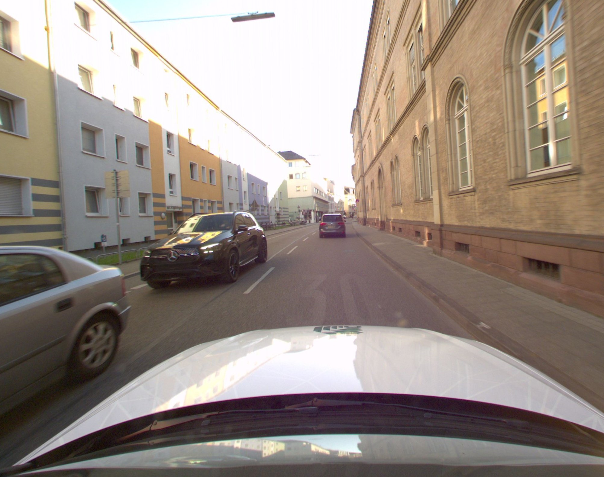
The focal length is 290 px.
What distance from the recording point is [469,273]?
5.91 meters

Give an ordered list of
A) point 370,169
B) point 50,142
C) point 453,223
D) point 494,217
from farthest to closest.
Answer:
1. point 370,169
2. point 50,142
3. point 453,223
4. point 494,217

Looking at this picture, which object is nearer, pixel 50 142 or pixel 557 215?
pixel 557 215

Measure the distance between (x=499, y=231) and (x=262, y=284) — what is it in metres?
5.06

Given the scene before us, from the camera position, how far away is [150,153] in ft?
60.0

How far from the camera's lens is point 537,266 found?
4547mm

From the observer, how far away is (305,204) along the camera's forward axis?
2763 inches

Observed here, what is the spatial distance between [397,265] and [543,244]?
3881 mm

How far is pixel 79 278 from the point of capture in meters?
3.20

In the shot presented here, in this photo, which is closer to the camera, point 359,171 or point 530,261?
point 530,261

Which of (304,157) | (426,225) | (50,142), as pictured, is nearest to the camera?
(426,225)

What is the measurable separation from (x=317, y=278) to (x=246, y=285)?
1651 millimetres

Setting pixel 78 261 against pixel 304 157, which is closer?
pixel 78 261

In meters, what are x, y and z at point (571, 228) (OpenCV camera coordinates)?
(3.67, -0.13, 3.61)

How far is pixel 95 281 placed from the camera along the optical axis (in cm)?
333

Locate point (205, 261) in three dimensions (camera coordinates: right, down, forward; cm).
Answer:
(-203, 47, 665)

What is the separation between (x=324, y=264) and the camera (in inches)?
360

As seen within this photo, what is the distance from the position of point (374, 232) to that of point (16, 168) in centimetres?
1784

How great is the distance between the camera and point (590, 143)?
3.14 m

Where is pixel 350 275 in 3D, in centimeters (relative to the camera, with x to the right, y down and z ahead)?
(123, 90, 731)

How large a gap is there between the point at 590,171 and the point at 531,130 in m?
1.83

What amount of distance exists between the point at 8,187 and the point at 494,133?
1480 centimetres

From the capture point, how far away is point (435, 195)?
28.1 feet
